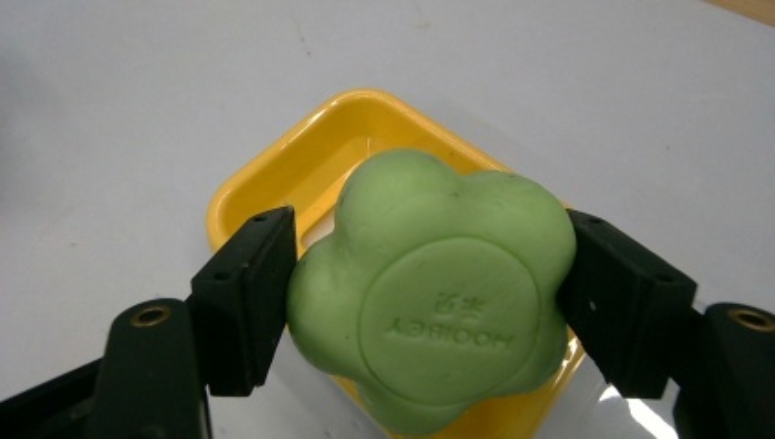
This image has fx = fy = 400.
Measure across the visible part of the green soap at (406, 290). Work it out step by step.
True size ≈ 5.9 cm
Edges: (298, 265), (565, 329)
Size in pixels = √((565 − 298)² + (329 − 265)²) = 275 px
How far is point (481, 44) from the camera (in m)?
0.228
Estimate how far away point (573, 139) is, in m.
0.192
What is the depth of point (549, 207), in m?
0.078
